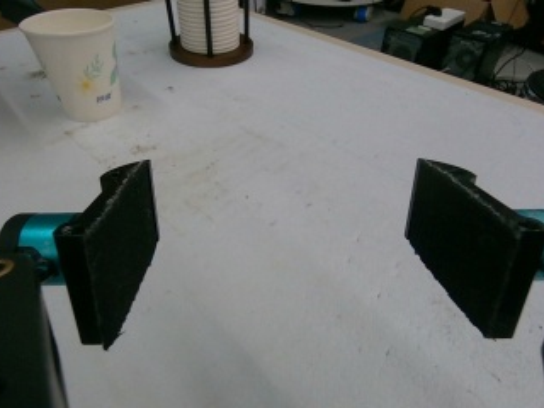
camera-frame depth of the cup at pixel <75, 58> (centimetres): 29
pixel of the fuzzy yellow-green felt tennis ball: No fuzzy yellow-green felt tennis ball visible.
